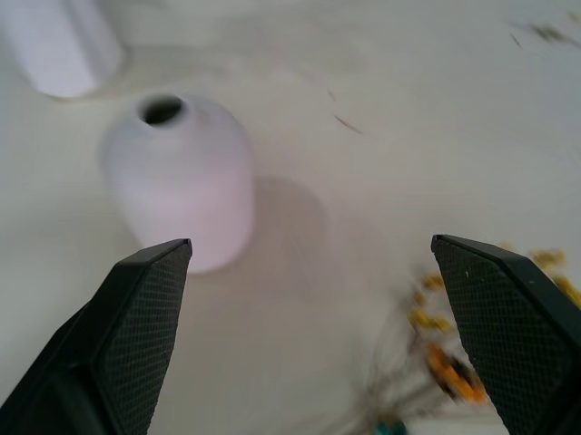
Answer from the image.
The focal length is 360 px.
I'm trying to figure out how much farther back the short vase near (179, 188) is than point (452, 275). Any idea? Answer: 5.4 centimeters
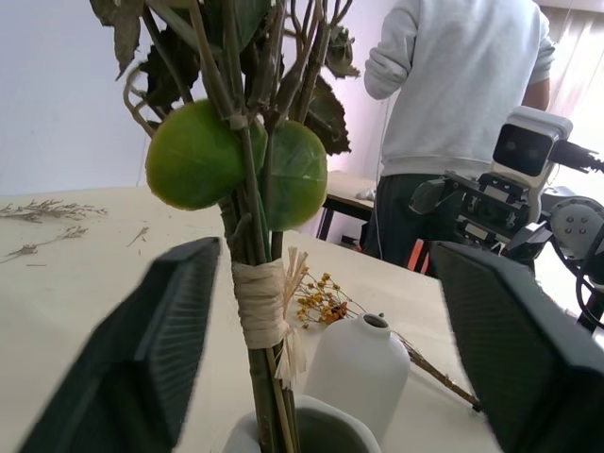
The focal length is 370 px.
I'm trying to figure out how much farther back the person near (460, 90) is than point (342, 108). Any idea? Answer: 86.1 centimeters
